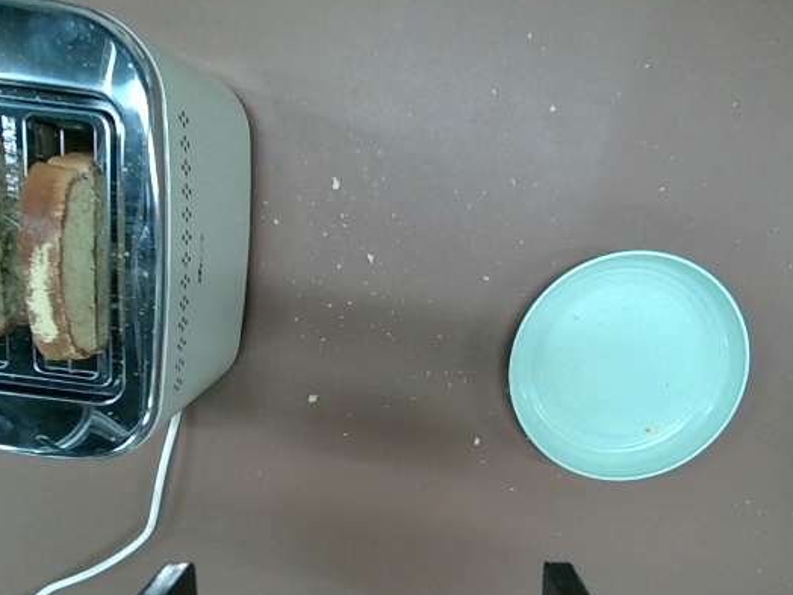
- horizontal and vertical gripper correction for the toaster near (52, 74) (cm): left: 17 and up: 19
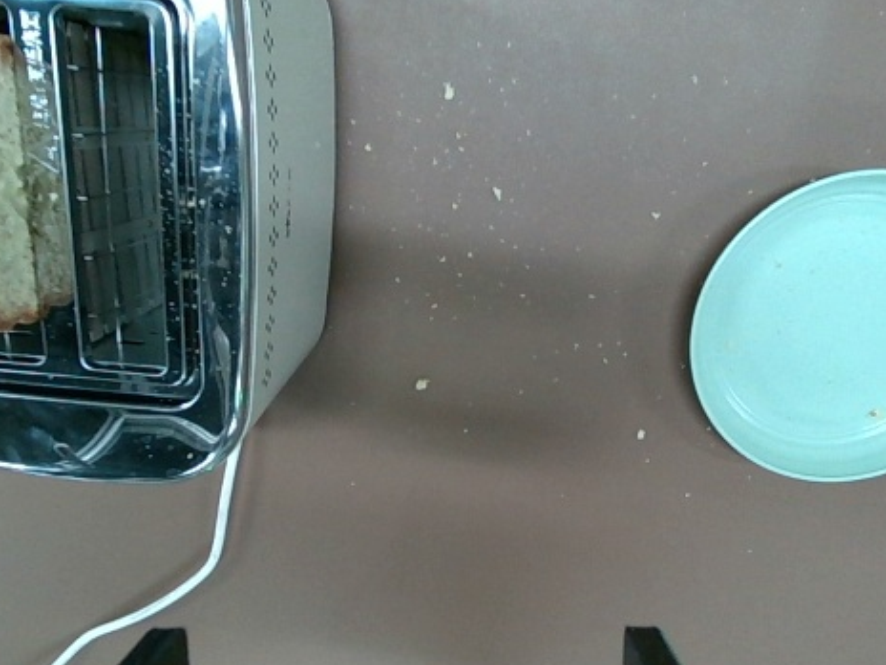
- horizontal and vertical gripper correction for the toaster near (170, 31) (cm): left: 9 and up: 17
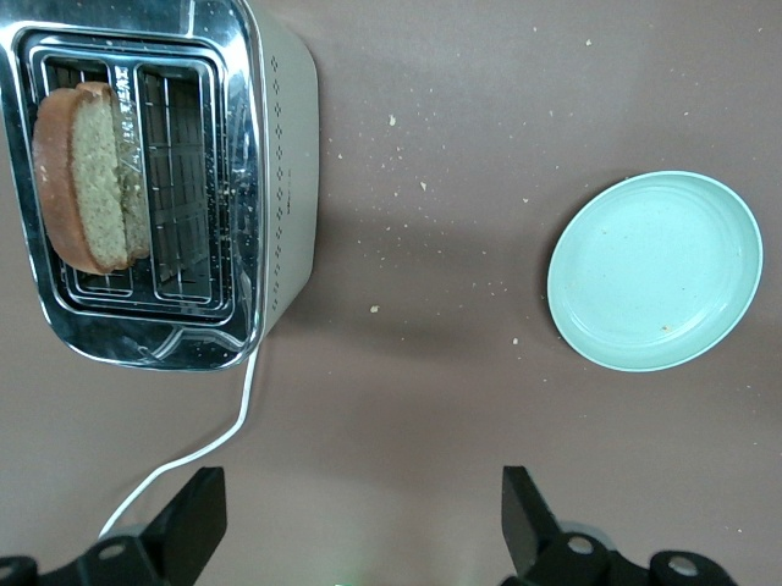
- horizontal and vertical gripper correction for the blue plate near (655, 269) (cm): right: 27 and up: 6
